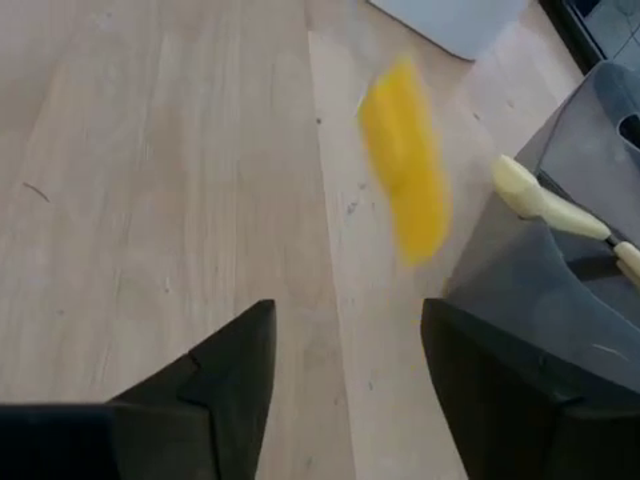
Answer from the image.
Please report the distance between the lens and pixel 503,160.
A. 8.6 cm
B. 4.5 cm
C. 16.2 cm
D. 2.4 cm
C
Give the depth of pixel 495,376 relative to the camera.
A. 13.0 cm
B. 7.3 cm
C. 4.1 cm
B
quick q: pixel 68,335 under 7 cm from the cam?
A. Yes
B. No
B
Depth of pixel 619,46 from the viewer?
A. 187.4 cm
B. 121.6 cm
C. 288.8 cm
C
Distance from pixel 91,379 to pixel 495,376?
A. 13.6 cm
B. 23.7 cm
A
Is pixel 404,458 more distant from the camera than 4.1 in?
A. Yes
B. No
A
